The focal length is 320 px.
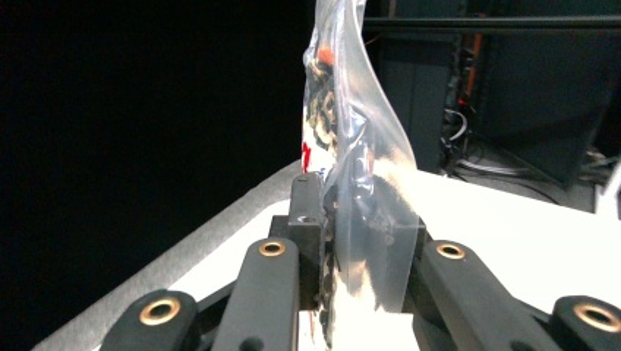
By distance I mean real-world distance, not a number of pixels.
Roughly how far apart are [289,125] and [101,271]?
752 mm

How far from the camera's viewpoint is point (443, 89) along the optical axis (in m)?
1.113

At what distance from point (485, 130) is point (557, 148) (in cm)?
34.0

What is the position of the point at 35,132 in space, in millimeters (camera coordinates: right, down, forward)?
(-545, -85, 629)

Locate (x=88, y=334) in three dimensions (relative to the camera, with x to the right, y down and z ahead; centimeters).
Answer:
(-51.0, 36.7, 72.8)

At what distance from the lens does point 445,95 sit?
1126 mm

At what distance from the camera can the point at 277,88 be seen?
1114 millimetres

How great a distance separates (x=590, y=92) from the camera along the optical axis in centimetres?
107.1

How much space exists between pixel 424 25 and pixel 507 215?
0.792 metres

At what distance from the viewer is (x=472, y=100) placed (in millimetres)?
1539

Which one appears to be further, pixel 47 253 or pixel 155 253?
pixel 155 253

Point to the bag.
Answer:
(352,168)

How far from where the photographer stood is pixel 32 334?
71.7 centimetres

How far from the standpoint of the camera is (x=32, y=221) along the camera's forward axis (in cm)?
66.3

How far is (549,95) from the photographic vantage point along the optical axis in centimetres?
120.3

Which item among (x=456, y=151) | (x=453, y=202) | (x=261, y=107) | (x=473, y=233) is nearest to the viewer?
(x=473, y=233)

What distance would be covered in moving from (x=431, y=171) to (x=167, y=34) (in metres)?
1.037

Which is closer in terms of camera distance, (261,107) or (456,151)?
(261,107)
